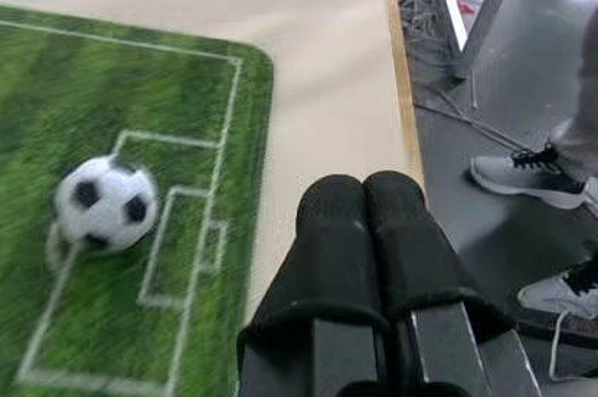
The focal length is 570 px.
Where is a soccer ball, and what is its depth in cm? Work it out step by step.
Location: (107, 199)
Edge pixels: (58, 186), (153, 222)
Size in the image = √((153 − 58)² + (222 − 186)²) = 102 px
Real size ≈ 2.5 cm
Distance = focal length × real size ÷ size in the image = 570 × 2.5 ÷ 102 = 14.0 cm
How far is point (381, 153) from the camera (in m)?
0.187
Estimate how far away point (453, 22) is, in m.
1.496
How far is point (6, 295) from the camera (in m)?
0.132
